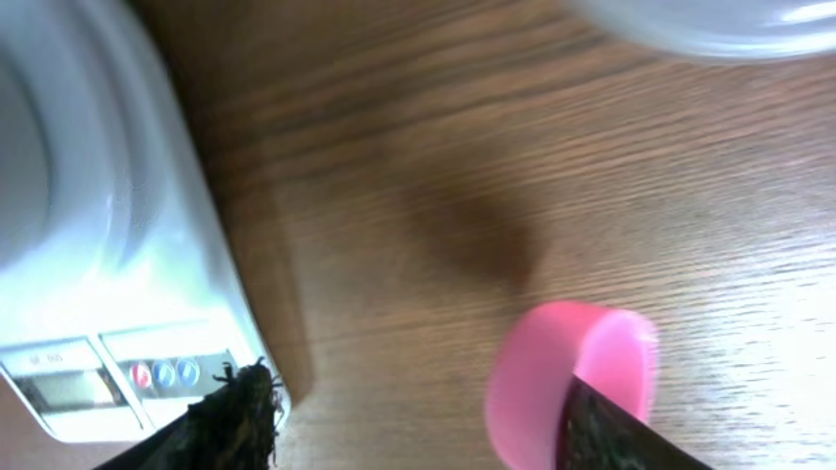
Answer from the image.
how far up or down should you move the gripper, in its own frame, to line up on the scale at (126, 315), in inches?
1.4 inches down
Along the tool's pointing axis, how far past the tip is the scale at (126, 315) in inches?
about 3.0 inches
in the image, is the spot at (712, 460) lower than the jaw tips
yes
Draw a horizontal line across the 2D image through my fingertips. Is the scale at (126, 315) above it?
yes
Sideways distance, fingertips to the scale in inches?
4.9 inches left
